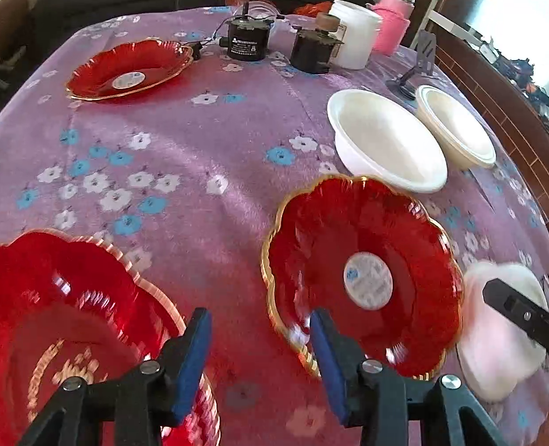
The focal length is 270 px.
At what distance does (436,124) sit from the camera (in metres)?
0.272

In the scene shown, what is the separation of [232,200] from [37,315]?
176 mm

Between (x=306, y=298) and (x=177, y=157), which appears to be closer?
(x=306, y=298)

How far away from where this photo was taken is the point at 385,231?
217 mm

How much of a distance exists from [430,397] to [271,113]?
0.919 feet

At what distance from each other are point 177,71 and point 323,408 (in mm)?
349

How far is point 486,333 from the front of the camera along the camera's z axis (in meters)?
0.166

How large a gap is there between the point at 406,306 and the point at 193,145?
0.227 meters

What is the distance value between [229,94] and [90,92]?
17.2cm

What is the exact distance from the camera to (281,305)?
0.499 feet

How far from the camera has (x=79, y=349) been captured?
0.129 metres

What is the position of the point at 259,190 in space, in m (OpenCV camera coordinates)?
(-0.012, -0.026, 0.219)

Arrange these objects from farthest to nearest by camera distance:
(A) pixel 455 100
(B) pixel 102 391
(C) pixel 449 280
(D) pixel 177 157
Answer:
(A) pixel 455 100
(D) pixel 177 157
(C) pixel 449 280
(B) pixel 102 391

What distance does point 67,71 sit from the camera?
0.280 metres

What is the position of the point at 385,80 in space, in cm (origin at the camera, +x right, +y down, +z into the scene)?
(19.6, -25.2, 40.2)

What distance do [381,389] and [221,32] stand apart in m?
0.513

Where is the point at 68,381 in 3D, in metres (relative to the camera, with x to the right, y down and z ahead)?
(-0.064, 0.048, 0.056)

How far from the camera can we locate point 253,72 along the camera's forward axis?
0.322m

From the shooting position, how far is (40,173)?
18.7 cm

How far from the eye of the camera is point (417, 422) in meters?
0.143

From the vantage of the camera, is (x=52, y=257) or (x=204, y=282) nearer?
(x=52, y=257)

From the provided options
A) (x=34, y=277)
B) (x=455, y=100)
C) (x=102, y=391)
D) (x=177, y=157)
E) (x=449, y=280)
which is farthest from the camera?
(x=455, y=100)
